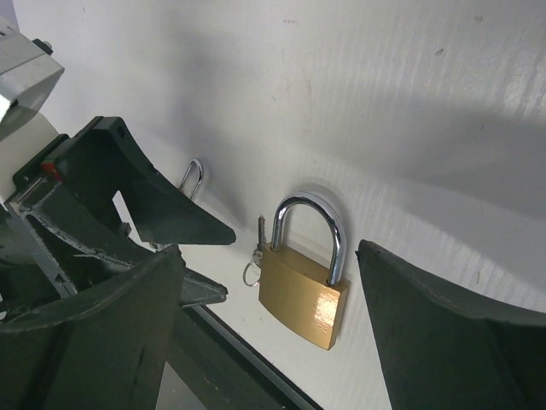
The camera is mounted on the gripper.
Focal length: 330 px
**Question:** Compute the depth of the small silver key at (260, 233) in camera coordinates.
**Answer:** 9.8 inches.

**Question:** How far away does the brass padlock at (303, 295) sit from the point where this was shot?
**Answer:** 8.5 inches.

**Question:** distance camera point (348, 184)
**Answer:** 7.3 inches.

